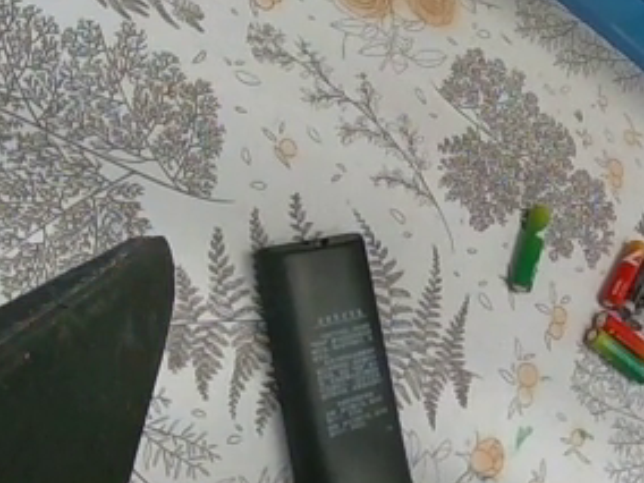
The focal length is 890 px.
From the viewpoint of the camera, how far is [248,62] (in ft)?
1.172

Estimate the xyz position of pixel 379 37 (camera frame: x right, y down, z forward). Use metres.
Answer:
(0.026, -0.092, 0.394)

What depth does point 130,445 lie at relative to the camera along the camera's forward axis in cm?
13.9

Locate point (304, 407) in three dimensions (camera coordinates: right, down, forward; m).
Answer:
(-0.005, 0.059, 0.333)

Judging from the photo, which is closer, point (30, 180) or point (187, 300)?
point (30, 180)

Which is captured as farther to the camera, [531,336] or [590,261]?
[590,261]

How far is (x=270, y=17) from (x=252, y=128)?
1.93 inches

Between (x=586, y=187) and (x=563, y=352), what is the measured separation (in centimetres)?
8.8

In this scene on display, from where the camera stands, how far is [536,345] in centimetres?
41.7

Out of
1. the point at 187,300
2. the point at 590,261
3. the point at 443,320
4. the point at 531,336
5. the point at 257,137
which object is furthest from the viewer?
the point at 590,261

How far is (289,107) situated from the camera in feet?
1.195

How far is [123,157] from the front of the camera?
0.326m

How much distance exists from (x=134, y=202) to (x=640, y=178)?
0.942 ft

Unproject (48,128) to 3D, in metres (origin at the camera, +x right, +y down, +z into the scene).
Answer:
(-0.092, -0.039, 0.313)

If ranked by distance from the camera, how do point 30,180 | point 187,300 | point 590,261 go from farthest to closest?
point 590,261 → point 187,300 → point 30,180

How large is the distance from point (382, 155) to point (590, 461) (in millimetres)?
180

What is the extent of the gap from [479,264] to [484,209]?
2.6 cm

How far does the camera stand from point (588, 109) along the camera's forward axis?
0.462 meters

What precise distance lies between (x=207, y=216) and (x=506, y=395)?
0.530 feet

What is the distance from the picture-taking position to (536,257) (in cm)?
41.3

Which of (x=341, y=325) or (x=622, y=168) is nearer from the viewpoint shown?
(x=341, y=325)

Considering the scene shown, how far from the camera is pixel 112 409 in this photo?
0.132 meters

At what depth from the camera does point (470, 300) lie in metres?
0.399
